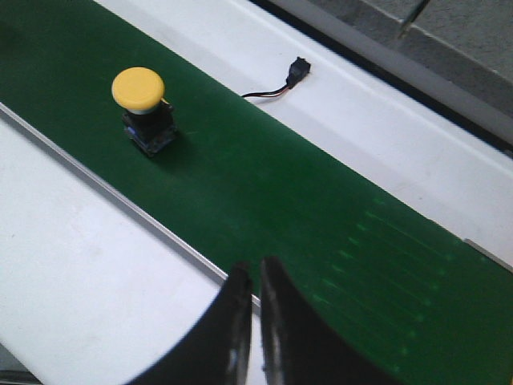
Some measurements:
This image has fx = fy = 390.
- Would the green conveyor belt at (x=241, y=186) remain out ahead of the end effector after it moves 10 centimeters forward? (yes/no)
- Yes.
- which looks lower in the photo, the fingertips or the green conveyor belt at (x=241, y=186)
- In the photo, the fingertips appear lower than the green conveyor belt at (x=241, y=186).
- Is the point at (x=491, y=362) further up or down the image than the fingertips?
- The point at (x=491, y=362) is further down in the image.
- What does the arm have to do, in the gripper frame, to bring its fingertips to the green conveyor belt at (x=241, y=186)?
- Move the gripper 1.6 centimeters left, 5.4 centimeters down and 22.6 centimeters forward.
